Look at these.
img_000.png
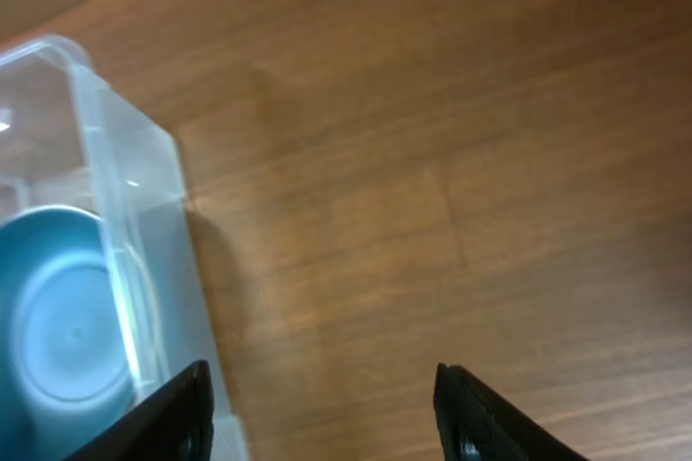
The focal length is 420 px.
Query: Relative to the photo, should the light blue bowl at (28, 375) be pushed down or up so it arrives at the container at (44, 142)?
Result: up
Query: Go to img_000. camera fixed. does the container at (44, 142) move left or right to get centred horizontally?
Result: right
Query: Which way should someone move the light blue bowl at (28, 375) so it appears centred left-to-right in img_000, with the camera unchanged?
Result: right
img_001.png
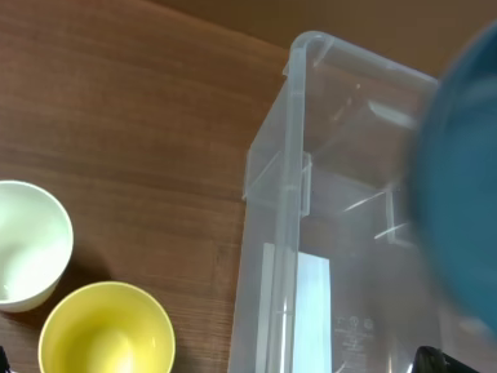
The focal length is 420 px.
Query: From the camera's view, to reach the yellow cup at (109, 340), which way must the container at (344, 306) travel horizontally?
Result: left
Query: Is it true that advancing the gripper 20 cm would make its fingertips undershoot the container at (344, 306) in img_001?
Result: yes
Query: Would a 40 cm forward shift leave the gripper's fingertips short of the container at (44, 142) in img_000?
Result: no
